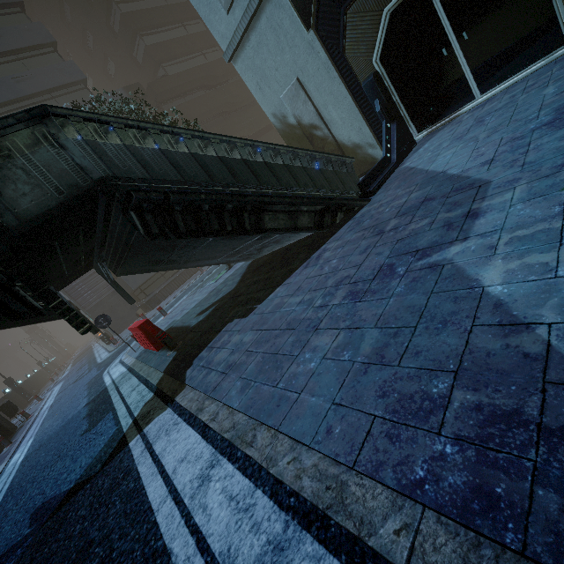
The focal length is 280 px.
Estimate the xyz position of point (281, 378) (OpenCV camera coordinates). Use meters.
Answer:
(0.00, 1.02, 2.98)

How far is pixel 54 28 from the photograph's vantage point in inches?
1264

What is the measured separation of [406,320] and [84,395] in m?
12.3

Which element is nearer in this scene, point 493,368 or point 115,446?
point 493,368

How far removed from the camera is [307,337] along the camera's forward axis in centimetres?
332

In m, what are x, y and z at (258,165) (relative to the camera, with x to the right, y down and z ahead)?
(-0.46, -2.29, 5.53)

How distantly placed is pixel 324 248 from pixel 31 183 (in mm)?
4615

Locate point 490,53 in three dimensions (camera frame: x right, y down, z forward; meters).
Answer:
(4.88, -5.36, 6.61)

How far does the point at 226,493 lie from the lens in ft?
7.45

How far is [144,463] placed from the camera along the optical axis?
351 centimetres

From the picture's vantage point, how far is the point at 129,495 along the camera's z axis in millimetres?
3141

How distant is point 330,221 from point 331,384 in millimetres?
4939

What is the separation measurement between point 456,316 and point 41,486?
24.8 ft

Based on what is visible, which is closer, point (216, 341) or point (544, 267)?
point (544, 267)

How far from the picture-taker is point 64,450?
6227mm

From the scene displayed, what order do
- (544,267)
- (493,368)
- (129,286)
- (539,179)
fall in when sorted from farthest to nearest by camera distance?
(129,286), (539,179), (544,267), (493,368)

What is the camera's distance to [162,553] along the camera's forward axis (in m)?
2.19

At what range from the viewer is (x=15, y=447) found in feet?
35.8

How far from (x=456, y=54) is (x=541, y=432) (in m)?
9.02

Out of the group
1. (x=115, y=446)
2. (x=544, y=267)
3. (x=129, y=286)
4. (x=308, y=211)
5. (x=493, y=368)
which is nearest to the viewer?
(x=493, y=368)

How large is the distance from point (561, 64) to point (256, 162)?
245 inches

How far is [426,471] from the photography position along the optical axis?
1.45 m

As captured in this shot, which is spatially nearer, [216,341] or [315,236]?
[216,341]
